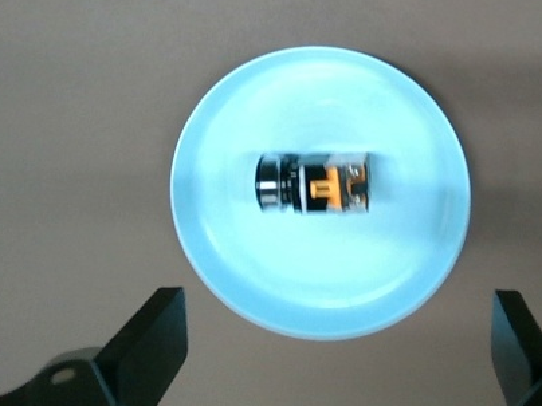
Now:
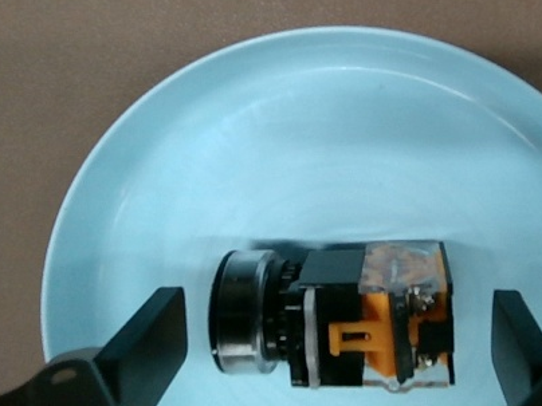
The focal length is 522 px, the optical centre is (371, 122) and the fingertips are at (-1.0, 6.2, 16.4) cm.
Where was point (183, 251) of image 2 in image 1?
[238, 158]
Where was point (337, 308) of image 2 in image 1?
[314, 175]
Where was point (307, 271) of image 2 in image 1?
[301, 160]
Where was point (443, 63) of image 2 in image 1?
[367, 64]
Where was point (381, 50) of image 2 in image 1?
[337, 57]
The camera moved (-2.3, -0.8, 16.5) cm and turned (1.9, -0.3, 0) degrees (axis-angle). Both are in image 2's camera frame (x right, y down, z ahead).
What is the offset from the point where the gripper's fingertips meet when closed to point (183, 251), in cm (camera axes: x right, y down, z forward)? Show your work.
Match in image 1: (238, 158)
Lens distortion: small
Corrected for the turn = (238, 158) rotated by (-1.9, 0.3, 0) degrees = (241, 175)
Parallax in y = 175 − 251 = -76 px
Pixels from centre = 175 − 122 = 53 px
Depth = (focal length × move down − pixels from centre × move ahead) ÷ parallax = (522 × (-0.8) − 53 × 16.5) ÷ (-76) = (-417.6 − 874.5) ÷ (-76) = -1292.1 ÷ (-76) = 17.0 cm
Right of the camera = (x − centre x) × depth ÷ focal length = (183 − 371) × 17.0 ÷ 522 = -6.1 cm
Down from the camera = (y − centre y) × depth ÷ focal length = (251 − 122) × 17.0 ÷ 522 = 4.2 cm
Offset = (right, down, depth) − fingertips = (-6.1, 4.2, 17.0) − (-1.0, 6.2, 16.4) = (-5.1, -2.0, 0.6) cm
Between the fingers? no
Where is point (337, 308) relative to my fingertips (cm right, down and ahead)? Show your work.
Match in image 1: (314, 175)
Lens distortion: small
Corrected for the turn = (314, 175) rotated by (-1.9, 0.3, 0) degrees = (317, 193)
Parallax in y = 193 − 308 = -115 px
Pixels from centre = 193 − 122 = 71 px
Depth = (focal length × move down − pixels from centre × move ahead) ÷ parallax = (522 × (-0.8) − 71 × 16.5) ÷ (-115) = (-417.6 − 1171.5) ÷ (-115) = -1589.1 ÷ (-115) = 13.8 cm
Right of the camera = (x − centre x) × depth ÷ focal length = (337 − 371) × 13.8 ÷ 522 = -0.9 cm
Down from the camera = (y − centre y) × depth ÷ focal length = (308 − 122) × 13.8 ÷ 522 = 4.9 cm
Offset = (right, down, depth) − fingertips = (-0.9, 4.9, 13.8) − (-1.0, 6.2, 16.4) = (0.1, -1.3, -2.6) cm
Between the fingers? maybe
